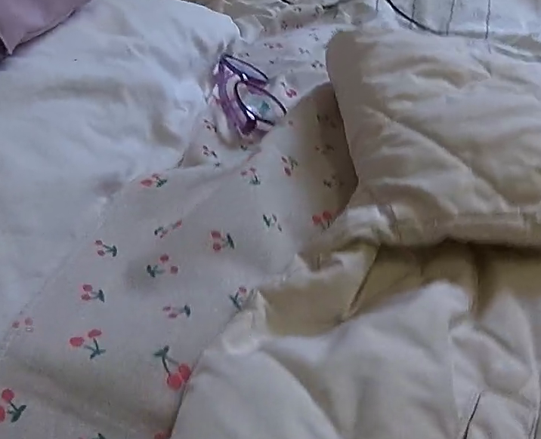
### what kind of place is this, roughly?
on a bed, with rumpled bedding

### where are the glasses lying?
The glasses are on the patterned sheet, next to the white bedding.

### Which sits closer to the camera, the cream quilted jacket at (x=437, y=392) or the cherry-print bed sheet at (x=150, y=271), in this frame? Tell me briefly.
The cream quilted jacket is closer to the camera.

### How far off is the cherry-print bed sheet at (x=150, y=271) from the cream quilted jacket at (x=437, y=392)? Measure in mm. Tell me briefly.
I get 142 millimetres.

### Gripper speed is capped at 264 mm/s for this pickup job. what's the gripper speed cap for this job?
The gripper speed is capped at 264 mm/s.

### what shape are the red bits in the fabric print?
small and round

